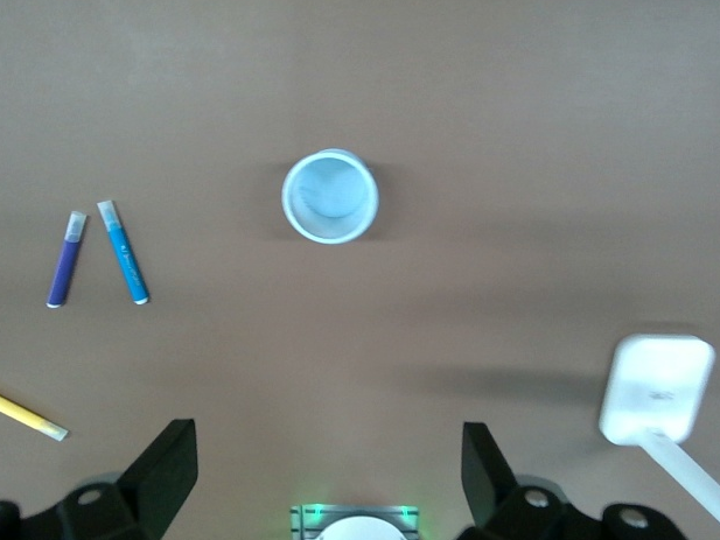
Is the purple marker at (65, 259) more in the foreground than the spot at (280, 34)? Nope.
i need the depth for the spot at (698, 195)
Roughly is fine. 532 millimeters.
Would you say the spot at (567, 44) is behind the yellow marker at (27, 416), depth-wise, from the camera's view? Nope.
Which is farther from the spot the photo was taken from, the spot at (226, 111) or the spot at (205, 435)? The spot at (205, 435).
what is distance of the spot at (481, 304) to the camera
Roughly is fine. 577 millimeters.
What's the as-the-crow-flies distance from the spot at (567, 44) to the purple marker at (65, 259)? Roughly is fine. 633 millimeters.
